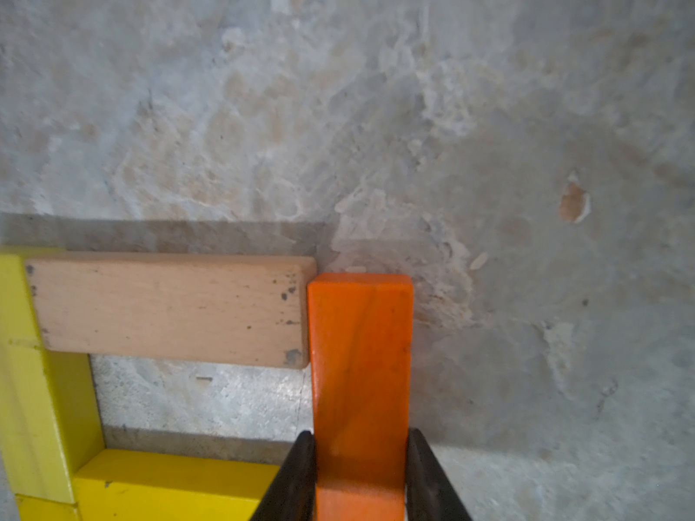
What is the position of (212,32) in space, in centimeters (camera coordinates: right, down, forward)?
(-3.9, -6.2, 9.0)

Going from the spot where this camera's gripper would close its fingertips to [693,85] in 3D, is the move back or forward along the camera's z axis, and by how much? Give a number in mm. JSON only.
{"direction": "back", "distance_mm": 20}

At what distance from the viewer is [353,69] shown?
0.279 feet

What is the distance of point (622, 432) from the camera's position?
0.089 metres

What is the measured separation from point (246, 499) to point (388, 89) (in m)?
0.131

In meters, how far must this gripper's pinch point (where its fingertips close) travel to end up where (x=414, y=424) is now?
0.022

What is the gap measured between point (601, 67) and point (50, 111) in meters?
0.166

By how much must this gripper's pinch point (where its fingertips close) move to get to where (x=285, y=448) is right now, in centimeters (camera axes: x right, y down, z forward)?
(-2.7, 1.2, 1.7)

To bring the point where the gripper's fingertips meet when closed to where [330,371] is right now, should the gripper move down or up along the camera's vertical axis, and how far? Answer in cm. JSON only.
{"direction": "up", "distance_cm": 2.7}

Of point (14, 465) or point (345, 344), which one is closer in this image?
point (345, 344)

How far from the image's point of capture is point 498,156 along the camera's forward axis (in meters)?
0.083

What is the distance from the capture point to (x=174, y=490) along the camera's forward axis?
10.2cm

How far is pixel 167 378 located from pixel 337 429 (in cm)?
7.4

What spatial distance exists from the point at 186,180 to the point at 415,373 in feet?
0.319

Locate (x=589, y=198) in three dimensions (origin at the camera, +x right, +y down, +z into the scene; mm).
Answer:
(68, -16, 80)

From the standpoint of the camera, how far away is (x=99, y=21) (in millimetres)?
95

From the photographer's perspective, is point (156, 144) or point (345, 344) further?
point (156, 144)

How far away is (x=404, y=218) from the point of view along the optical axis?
90mm

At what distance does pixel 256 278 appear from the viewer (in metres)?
0.082

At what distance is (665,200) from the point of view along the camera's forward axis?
77mm

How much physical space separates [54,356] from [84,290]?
0.033 m

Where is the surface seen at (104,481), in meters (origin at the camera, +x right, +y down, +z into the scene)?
(-0.091, 0.077, 0.107)

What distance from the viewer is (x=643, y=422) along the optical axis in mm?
88

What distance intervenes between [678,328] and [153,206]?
0.555 ft

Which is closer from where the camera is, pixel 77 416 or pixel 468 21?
pixel 468 21
